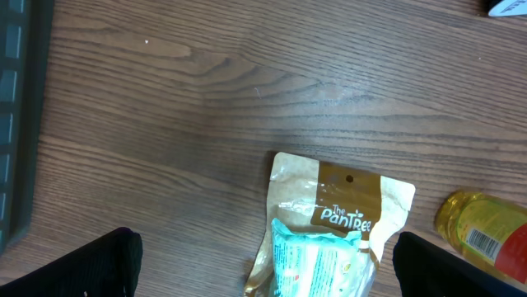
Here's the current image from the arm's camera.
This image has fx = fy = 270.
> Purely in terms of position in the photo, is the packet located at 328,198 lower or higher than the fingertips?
In the photo, the packet located at 328,198 appears higher than the fingertips.
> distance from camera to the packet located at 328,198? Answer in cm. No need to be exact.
Looks like 24 cm.
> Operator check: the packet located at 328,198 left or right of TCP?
Hmm, right.
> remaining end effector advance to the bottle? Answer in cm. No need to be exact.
Still 11 cm.
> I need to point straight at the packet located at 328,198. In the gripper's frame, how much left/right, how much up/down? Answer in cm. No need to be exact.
It's 6 cm to the right and 8 cm down in the gripper's frame.
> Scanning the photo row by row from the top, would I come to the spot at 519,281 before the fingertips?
No.
